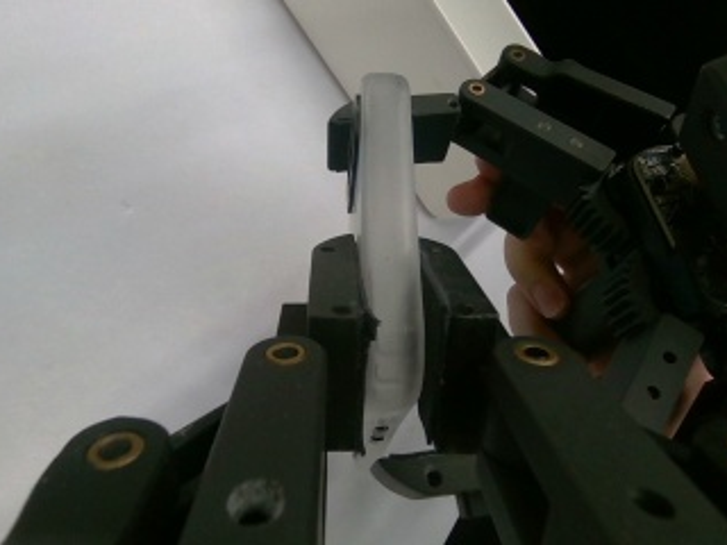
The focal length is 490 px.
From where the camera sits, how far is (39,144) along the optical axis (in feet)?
0.698

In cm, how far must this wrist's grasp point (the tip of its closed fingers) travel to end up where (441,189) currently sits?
24.8

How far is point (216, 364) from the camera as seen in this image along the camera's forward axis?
232 mm

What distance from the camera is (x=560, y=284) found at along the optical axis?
0.199 meters

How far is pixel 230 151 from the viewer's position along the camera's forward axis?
10.93 inches

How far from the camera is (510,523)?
69 mm

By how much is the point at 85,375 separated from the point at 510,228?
0.178m

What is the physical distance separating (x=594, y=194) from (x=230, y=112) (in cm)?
21.5

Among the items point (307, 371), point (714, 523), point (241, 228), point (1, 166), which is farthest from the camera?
point (241, 228)

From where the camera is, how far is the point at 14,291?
7.41 inches

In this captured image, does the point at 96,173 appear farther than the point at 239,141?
No

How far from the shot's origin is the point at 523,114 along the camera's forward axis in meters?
0.152

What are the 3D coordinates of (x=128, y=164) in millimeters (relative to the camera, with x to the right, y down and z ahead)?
(-117, -54, 236)

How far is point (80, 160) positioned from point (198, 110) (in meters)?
0.076

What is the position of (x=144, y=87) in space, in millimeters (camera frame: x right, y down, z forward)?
(-118, -99, 256)

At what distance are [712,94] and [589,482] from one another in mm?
121

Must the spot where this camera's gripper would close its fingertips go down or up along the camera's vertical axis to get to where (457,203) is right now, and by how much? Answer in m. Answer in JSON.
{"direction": "up", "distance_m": 0.027}

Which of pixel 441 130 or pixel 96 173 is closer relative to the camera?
pixel 441 130

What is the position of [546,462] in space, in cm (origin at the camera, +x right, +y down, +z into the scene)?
(2.0, 2.1, 5.7)

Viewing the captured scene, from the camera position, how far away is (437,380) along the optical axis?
0.265 feet

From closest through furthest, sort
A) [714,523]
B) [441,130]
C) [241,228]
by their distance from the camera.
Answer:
1. [714,523]
2. [441,130]
3. [241,228]

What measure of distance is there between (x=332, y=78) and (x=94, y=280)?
0.224 m

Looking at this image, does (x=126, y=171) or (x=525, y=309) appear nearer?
(x=525, y=309)

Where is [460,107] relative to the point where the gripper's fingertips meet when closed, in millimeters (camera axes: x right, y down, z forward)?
(27, -52, 41)

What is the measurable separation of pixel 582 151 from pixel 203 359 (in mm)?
179

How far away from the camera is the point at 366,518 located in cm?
25.9

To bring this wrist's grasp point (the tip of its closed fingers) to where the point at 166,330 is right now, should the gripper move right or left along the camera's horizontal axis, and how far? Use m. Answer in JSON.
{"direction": "left", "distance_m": 0.093}
